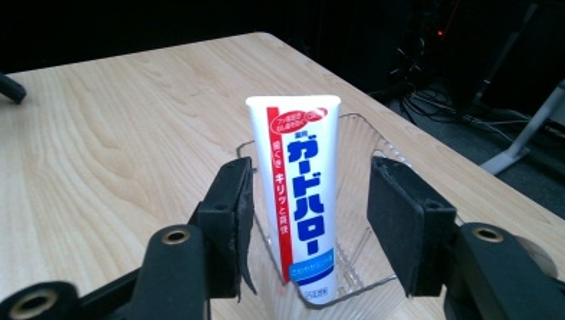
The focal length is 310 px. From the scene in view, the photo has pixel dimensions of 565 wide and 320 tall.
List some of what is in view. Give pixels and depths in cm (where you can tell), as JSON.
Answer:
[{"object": "tube", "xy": [301, 188]}, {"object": "holder", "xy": [370, 134], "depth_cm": 21.5}]

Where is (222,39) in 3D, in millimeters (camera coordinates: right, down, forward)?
(-108, -218, 563)

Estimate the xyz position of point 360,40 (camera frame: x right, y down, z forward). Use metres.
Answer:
(0.383, -0.587, 1.526)

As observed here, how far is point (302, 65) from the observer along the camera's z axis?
1.706 feet

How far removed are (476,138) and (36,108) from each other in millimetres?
1830

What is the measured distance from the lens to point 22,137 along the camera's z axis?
1.088 feet

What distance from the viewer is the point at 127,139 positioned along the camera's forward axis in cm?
34.4

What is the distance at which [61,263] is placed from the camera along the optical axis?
23.6cm

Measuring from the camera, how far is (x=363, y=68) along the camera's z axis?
161.3cm

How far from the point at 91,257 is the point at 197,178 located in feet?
0.36

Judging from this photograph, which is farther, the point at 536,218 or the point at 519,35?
the point at 519,35

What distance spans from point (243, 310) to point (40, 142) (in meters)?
0.28

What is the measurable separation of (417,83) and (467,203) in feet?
5.92

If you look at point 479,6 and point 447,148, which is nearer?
point 447,148

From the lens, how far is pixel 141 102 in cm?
39.8

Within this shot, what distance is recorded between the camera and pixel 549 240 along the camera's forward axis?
0.990 feet

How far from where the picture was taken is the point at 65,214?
0.877 feet

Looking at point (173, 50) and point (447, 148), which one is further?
point (173, 50)
